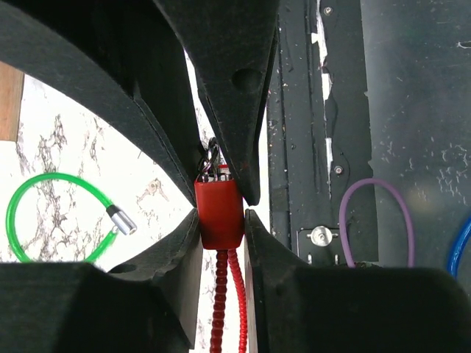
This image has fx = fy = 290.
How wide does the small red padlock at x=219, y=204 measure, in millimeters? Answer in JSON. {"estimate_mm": 18}
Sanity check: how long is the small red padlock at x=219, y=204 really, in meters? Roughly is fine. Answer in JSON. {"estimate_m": 0.03}
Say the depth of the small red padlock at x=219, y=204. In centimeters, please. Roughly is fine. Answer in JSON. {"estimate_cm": 12}
